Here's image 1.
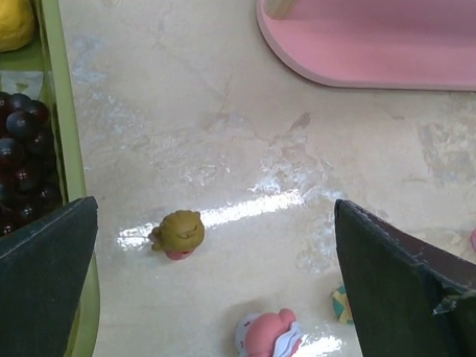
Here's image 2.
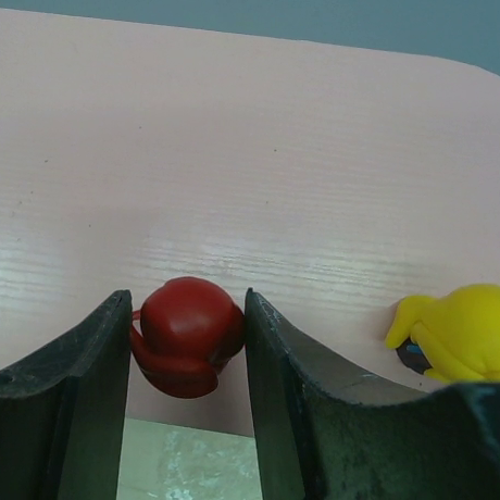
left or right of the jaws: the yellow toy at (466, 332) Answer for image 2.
right

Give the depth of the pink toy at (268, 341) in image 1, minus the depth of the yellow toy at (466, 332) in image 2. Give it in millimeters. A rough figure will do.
183

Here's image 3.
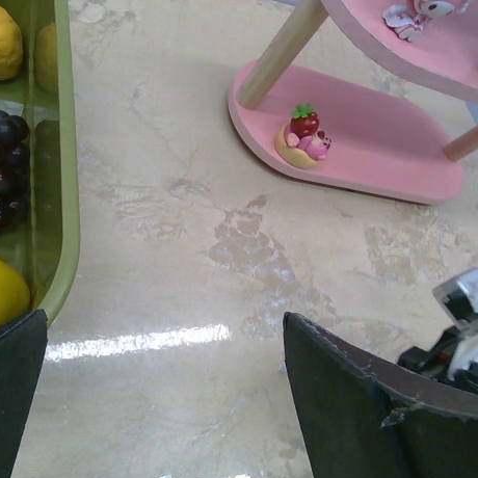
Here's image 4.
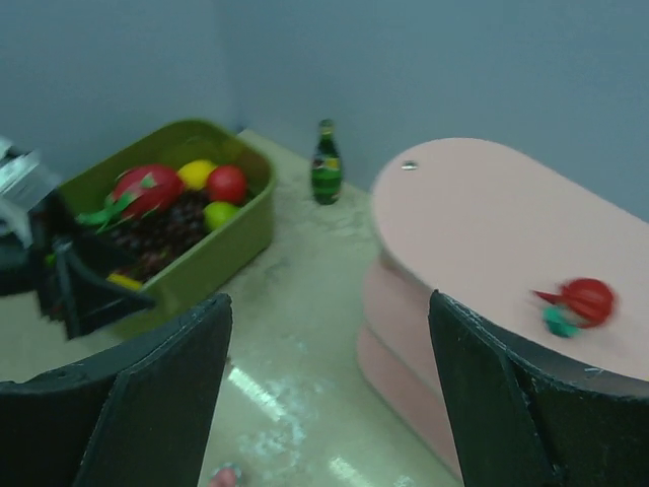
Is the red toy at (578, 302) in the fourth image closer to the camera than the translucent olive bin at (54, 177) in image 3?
no

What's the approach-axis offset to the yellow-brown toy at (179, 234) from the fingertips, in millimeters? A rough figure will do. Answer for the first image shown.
80

